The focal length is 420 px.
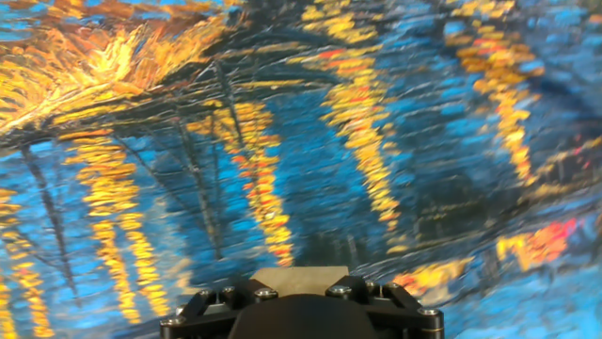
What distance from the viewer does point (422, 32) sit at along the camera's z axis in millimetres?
408

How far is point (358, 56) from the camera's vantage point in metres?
0.411

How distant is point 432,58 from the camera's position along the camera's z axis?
412mm

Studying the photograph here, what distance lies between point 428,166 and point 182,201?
0.803ft

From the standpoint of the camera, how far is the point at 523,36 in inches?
16.23

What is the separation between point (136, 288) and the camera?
0.419m

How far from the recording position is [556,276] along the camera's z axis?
0.430 meters

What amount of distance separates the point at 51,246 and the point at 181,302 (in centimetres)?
13.7

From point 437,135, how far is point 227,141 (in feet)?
0.677

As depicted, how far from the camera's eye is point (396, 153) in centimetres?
41.8

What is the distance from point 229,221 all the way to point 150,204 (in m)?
0.078

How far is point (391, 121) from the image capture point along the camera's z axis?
0.416 meters

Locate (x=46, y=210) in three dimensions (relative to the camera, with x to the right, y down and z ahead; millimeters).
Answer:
(-249, 33, 412)

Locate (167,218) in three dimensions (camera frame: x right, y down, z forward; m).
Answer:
(-0.134, 0.042, 0.416)

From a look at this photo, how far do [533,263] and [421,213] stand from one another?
12.5cm

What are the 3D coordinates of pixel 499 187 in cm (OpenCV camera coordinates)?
(19.3, 1.2, 42.2)

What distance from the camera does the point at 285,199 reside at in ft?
1.372

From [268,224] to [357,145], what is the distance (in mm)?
118
